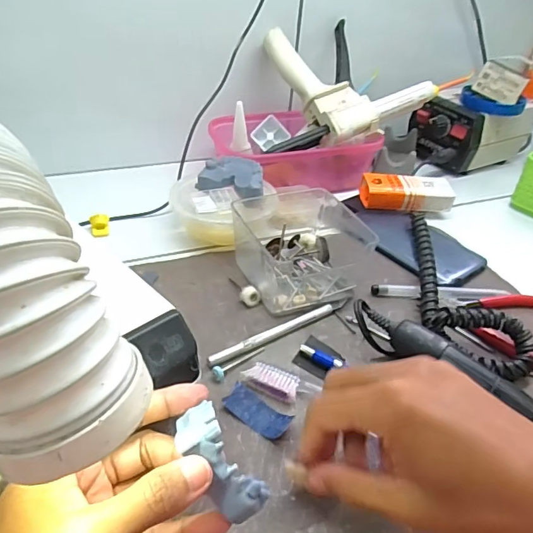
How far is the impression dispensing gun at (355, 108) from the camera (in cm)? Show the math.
Endpoints: (286, 82), (467, 77)
Physical size ≈ 21.3 cm
Size in the image = √((467 − 286)² + (82 − 77)²) = 181 px
Focal length ≈ 480 px
Distance = focal length × physical size ÷ size in the image = 480 × 21.3 ÷ 181 = 56.5 cm
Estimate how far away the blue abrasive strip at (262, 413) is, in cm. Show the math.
Endpoints: (228, 394), (286, 432)
Physical size ≈ 4.5 cm
Size in the image = √((286 − 228)² + (432 − 394)²) = 69 px
Distance = focal length × physical size ÷ size in the image = 480 × 4.5 ÷ 69 = 31.3 cm
